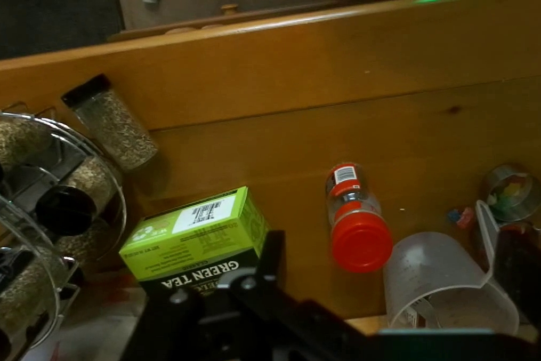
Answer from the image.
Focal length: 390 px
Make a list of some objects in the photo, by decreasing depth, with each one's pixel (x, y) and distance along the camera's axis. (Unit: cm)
- glass spice jar: [90, 246]; 40.9 cm
- green tea box: [191, 245]; 40.5 cm
- clear plastic measuring cup: [430, 275]; 39.9 cm
- glass spice jar: [95, 103]; 36.2 cm
- glass spice jar: [70, 207]; 33.8 cm
- glass spice jar: [362, 241]; 33.5 cm

